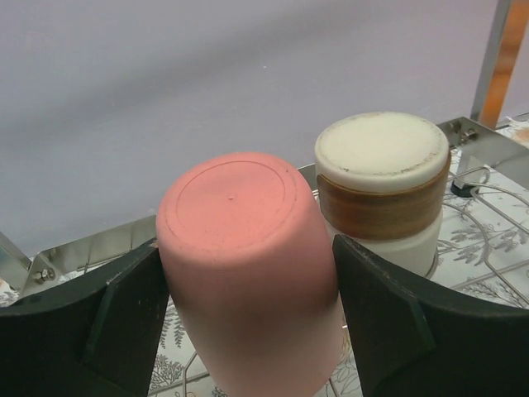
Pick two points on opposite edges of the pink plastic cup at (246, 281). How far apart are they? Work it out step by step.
Real size ≈ 5.8 cm
Opposite edges: (174, 301), (332, 258)
Apparent size = √((332 − 174)² + (301 − 258)²) = 164 px
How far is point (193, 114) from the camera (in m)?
0.334
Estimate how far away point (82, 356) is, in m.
0.071
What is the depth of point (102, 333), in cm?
8.0
